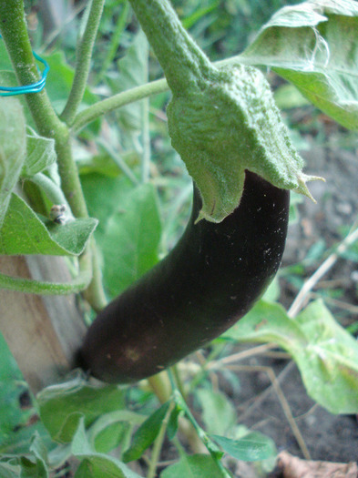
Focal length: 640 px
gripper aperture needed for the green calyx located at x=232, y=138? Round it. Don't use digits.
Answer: Two inches
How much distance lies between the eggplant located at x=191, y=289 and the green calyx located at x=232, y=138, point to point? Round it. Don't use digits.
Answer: Four inches
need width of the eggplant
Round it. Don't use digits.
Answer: Two inches
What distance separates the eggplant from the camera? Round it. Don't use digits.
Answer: Fourteen inches
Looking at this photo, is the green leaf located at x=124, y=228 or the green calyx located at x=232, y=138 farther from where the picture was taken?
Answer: The green leaf
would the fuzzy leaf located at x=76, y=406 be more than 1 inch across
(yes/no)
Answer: Yes
